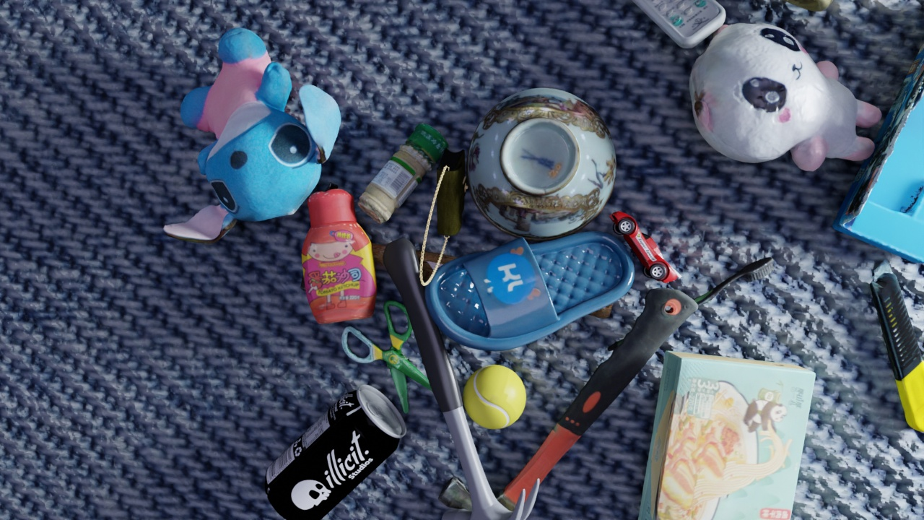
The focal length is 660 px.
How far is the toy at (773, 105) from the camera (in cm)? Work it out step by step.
Edge pixels: (693, 111), (881, 111)
Real size parallel to the image plane ≈ 17.5 cm
Size in pixels = 881 − 693 = 188 px
Distance from the camera = focal length × real size ÷ size in pixels = 660 × 17.5 ÷ 188 = 61.4 cm
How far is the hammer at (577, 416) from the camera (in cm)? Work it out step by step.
Edge pixels: (466, 509), (690, 297)
Real size parallel to the image plane ≈ 32.0 cm
Size in pixels = √((690 − 466)² + (509 − 297)²) = 308 px
Distance from the camera = focal length × real size ÷ size in pixels = 660 × 32.0 ÷ 308 = 68.6 cm
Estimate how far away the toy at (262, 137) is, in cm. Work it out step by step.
Edge pixels: (281, 65), (174, 237)
Real size parallel to the image plane ≈ 20.9 cm
Size in pixels = √((281 − 174)² + (237 − 65)²) = 203 px
Distance from the camera = focal length × real size ÷ size in pixels = 660 × 20.9 ÷ 203 = 68.0 cm
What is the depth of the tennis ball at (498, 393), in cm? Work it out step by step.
Edge pixels: (494, 364), (494, 429)
Real size parallel to the image plane ≈ 6.7 cm
Size in pixels = 429 − 364 = 65 px
Distance from the camera = focal length × real size ÷ size in pixels = 660 × 6.7 ÷ 65 = 68.0 cm
